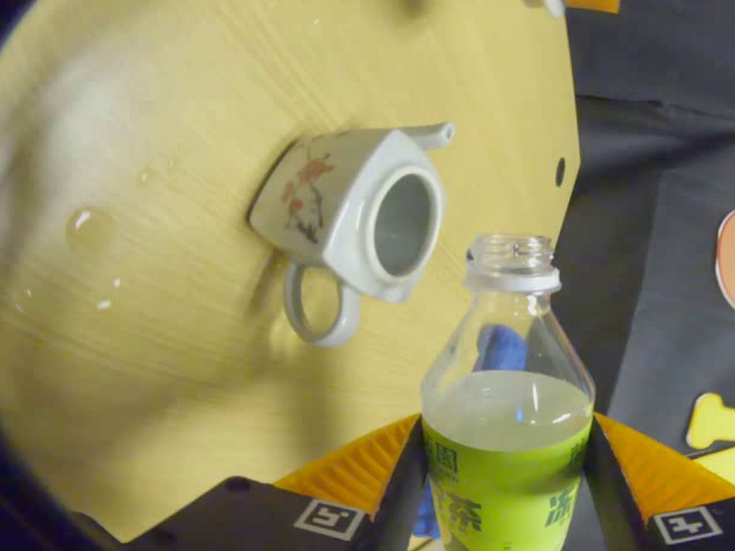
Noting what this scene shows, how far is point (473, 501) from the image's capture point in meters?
0.107

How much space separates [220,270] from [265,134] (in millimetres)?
68

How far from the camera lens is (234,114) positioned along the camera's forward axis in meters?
0.144

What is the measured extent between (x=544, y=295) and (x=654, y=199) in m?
0.755

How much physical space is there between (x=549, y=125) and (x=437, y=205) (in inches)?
20.96

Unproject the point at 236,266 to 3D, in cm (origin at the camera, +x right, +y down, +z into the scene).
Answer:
(-6.0, -0.4, 16.7)

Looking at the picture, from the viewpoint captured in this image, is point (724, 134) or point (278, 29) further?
point (724, 134)

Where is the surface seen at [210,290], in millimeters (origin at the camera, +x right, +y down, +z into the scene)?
(-70, 8, 158)

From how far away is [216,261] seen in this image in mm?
158

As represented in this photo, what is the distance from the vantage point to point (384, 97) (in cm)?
21.8

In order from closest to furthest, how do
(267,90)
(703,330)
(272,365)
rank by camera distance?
(267,90), (272,365), (703,330)

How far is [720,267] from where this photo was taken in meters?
0.493

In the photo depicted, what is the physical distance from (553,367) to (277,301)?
13.4 cm

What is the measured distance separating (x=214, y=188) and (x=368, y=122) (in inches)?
4.31

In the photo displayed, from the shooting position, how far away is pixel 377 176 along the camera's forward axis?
0.123 meters

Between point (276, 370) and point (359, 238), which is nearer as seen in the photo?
point (359, 238)

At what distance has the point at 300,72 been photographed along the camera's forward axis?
0.531ft

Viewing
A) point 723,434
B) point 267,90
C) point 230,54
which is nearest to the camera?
point 230,54

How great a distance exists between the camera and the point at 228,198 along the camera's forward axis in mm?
155

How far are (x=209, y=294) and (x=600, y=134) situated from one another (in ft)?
3.223

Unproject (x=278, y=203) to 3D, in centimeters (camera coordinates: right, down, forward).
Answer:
(-3.5, -3.0, 14.2)

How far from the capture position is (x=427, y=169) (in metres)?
0.142

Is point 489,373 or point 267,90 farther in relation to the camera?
point 267,90
